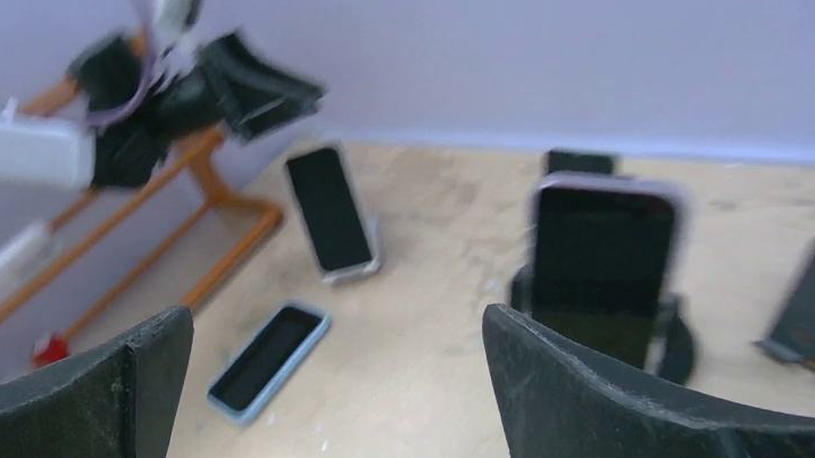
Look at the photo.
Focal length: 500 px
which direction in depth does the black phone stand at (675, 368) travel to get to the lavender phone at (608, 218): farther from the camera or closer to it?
Closer.
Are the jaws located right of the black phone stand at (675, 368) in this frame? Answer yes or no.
No.
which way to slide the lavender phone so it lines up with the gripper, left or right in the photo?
Left.
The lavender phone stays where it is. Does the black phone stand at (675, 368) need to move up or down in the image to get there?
Up.
